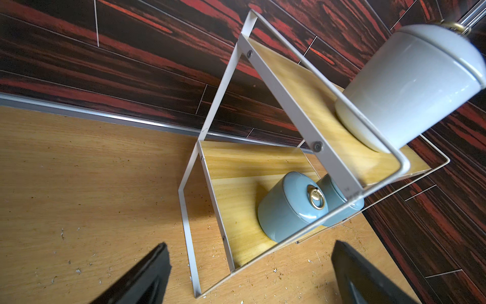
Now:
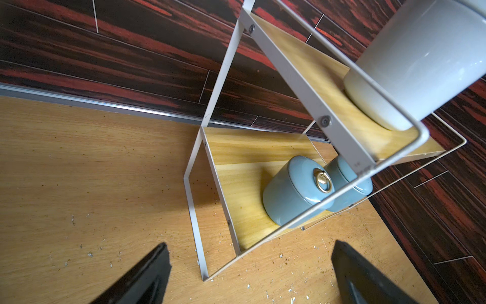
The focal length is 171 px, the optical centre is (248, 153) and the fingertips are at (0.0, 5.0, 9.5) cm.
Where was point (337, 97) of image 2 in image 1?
[328, 121]
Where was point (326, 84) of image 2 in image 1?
[318, 108]
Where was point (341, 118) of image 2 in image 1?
[332, 144]
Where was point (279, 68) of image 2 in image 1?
[274, 93]
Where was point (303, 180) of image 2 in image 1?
[297, 197]
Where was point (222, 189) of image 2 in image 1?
[218, 204]
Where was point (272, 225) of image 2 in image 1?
[267, 240]
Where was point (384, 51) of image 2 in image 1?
[372, 80]
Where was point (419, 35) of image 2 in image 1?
[402, 69]
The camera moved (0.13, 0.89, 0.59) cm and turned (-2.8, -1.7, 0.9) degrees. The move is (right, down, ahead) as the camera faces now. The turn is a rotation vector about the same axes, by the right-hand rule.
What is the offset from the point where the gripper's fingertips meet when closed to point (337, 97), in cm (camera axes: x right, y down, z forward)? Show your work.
In image 1: (328, 121)
Lens distortion: small
Corrected for the turn = (328, 121) rotated by (2.8, 1.7, -0.9) degrees = (335, 110)
Disparity in y = 110 - 97 = 13 px
Pixels from centre = 110 - 153 = -43 px
Depth = (focal length * move down - pixels from centre * move ahead) / disparity = (171 * 0.89 - (-43) * 0.59) / 13 = (152.19 - (-25.37)) / 13 = 177.56 / 13 = 13.7 cm
Right of the camera: about 7.1 cm
Down from the camera: about -4.2 cm
From the fingertips = (right, down, depth) - fingertips = (7.1, -4.2, 13.7) - (0.0, 5.0, 9.5) = (7.1, -9.2, 4.2) cm
Between the fingers? no
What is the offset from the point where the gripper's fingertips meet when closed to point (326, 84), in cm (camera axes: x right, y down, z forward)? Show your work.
In image 1: (318, 108)
Lens distortion: small
Corrected for the turn = (318, 108) rotated by (2.8, 1.7, -0.9) degrees = (324, 97)
Disparity in y = 97 - 84 = 13 px
Pixels from centre = 97 - 153 = -56 px
Depth = (focal length * move down - pixels from centre * move ahead) / disparity = (171 * 0.89 - (-56) * 0.59) / 13 = (152.19 - (-33.04)) / 13 = 185.23 / 13 = 14.2 cm
Right of the camera: about 6.4 cm
Down from the camera: about -5.4 cm
From the fingertips = (right, down, depth) - fingertips = (6.4, -5.4, 14.2) - (0.0, 5.0, 9.5) = (6.4, -10.4, 4.7) cm
Between the fingers? no
